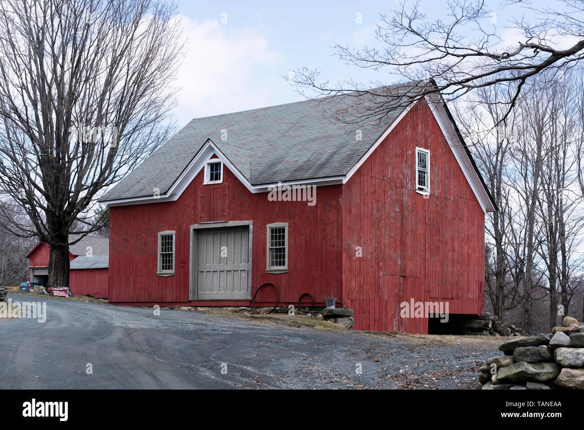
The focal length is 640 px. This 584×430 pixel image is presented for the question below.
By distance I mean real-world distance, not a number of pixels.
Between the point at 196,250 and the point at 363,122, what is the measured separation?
680cm

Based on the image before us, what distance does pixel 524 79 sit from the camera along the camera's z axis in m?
11.2

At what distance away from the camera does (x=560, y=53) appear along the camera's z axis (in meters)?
10.7

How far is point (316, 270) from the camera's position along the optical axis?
18016 mm

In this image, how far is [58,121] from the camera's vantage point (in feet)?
84.6

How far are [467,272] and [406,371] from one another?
14450mm

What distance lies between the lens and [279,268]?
61.7 feet

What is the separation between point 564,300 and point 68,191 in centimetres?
2374

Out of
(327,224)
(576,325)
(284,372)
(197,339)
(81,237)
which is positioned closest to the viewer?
(576,325)

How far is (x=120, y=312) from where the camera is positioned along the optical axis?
58.4ft

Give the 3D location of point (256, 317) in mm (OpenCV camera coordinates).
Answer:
(-984, 2823, 17594)

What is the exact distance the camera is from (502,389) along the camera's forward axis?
7359 mm

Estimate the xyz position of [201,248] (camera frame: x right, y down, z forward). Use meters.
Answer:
(-2.97, 1.10, 20.84)

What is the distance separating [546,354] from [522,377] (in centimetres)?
38

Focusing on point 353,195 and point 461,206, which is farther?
point 461,206

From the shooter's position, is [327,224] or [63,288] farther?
[63,288]

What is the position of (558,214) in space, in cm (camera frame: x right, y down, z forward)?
(1280, -2, 3064)

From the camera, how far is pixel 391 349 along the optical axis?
11.7 m

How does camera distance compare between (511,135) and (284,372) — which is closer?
(284,372)

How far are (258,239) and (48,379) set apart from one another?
464 inches

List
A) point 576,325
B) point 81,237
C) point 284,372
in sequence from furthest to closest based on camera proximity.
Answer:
point 81,237, point 284,372, point 576,325

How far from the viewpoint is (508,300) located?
3912 centimetres

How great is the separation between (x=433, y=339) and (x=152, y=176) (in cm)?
1237
